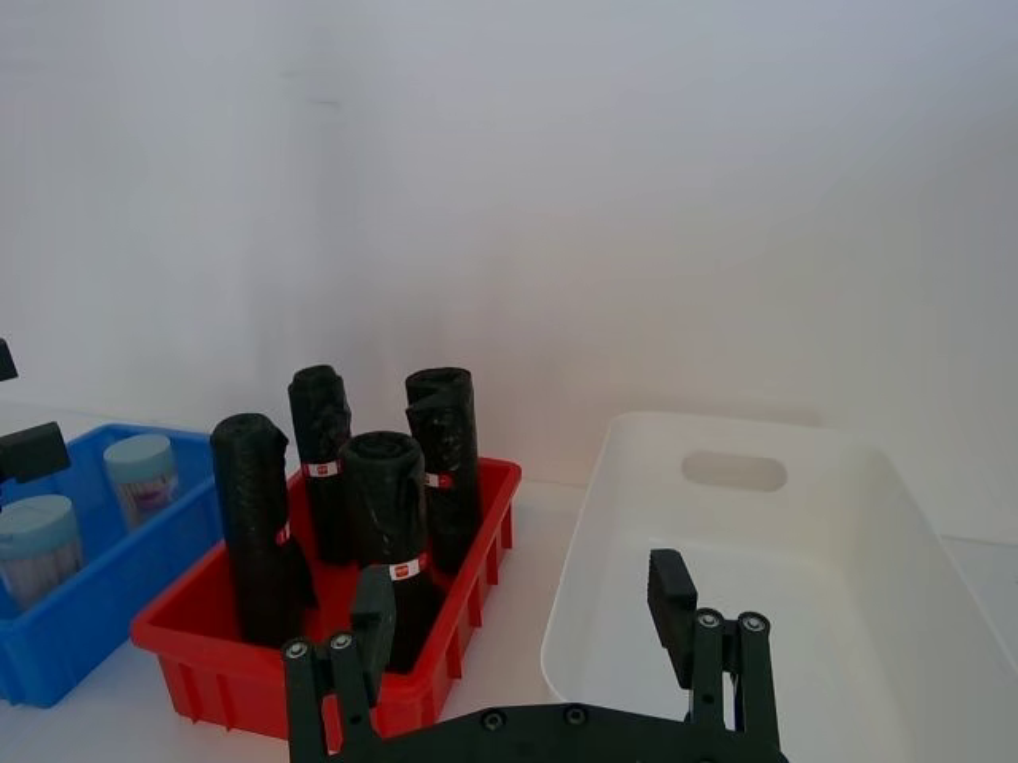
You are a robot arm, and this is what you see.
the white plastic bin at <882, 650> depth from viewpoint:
0.38 m.
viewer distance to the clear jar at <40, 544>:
0.42 m.
